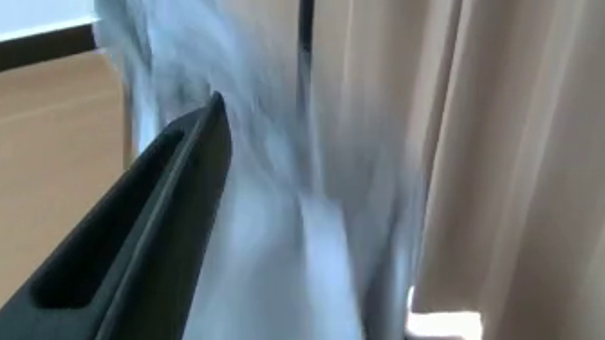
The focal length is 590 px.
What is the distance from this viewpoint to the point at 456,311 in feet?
3.69

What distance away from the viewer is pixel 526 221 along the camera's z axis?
0.89 m

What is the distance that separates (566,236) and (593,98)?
9.06 inches

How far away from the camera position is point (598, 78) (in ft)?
2.23

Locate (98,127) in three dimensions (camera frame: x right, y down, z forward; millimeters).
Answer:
(-520, -112, 1627)

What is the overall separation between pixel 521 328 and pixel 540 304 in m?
0.09

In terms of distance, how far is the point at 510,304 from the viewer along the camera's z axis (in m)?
1.01

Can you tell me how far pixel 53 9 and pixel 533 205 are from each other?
1.64 meters

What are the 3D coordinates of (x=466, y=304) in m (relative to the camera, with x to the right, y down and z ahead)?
(0.312, 0.256, 1.085)

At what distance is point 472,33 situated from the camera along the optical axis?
0.81 meters

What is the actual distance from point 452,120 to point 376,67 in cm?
15.1

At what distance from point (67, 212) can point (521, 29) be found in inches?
42.25

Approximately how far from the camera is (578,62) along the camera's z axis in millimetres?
697

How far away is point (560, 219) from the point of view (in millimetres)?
824

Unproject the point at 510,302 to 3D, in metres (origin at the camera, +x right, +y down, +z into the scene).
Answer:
(0.369, 0.237, 1.004)

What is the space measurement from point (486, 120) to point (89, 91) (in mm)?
1266

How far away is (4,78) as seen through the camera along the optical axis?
5.961 ft

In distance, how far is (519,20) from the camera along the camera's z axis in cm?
71.7
